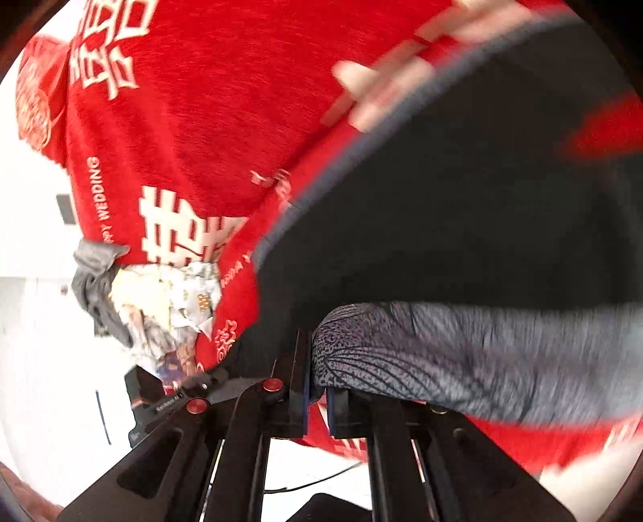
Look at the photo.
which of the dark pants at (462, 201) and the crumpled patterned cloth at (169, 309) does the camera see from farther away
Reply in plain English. In terms of distance to the camera, between the dark pants at (462, 201) and the crumpled patterned cloth at (169, 309) the larger belongs to the crumpled patterned cloth.
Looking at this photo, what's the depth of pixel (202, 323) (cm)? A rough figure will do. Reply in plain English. In this image, the depth of pixel (202, 323) is roughly 67 centimetres.
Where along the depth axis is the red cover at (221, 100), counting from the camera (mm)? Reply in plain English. The depth of the red cover at (221, 100) is 272 millimetres.
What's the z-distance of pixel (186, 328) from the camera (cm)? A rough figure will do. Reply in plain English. Pixel (186, 328) has a depth from the camera of 77 centimetres.
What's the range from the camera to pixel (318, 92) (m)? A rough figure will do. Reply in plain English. From the viewpoint of this photo, pixel (318, 92) is 0.26 metres away.
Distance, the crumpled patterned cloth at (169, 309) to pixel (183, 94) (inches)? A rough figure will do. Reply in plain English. The segment joining the crumpled patterned cloth at (169, 309) and pixel (183, 94) has a length of 25 inches.
